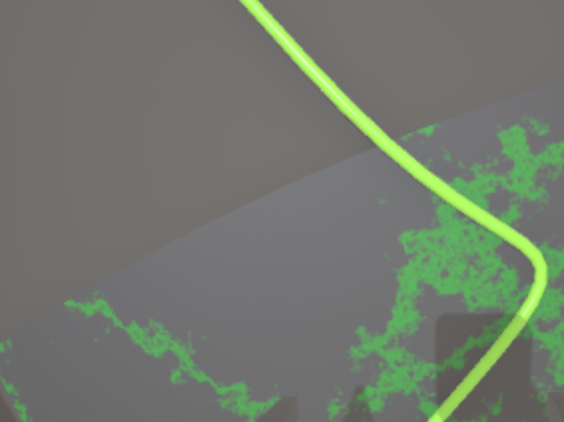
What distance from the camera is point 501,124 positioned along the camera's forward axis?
19.2cm

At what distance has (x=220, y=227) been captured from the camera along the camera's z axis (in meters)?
0.212

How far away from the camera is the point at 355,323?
203mm

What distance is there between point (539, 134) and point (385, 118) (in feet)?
0.217

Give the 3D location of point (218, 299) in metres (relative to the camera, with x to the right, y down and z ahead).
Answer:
(-0.028, 0.037, 0.213)

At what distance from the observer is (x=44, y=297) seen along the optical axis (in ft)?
0.755

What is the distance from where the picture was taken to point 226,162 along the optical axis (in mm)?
213

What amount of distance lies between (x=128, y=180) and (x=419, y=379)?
0.158m

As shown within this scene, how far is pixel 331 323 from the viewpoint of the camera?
205 millimetres

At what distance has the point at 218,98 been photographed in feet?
0.700

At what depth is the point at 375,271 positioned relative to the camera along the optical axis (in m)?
0.201

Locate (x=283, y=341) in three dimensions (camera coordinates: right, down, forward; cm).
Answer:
(0.0, 5.6, 20.8)

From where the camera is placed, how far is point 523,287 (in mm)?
191

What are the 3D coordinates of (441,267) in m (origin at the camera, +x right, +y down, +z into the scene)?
(0.066, 0.023, 0.197)
